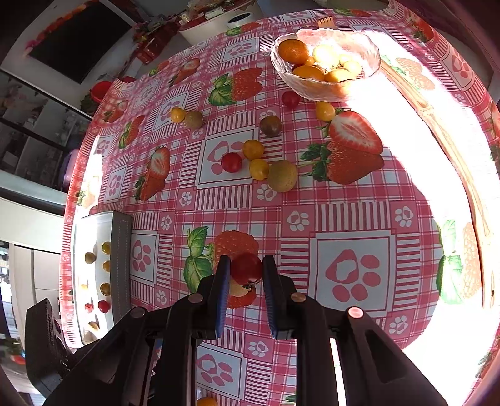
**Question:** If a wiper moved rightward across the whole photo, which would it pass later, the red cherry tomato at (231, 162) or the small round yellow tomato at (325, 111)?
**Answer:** the small round yellow tomato

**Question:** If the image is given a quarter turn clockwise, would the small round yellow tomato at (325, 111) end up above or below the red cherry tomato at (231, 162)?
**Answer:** below

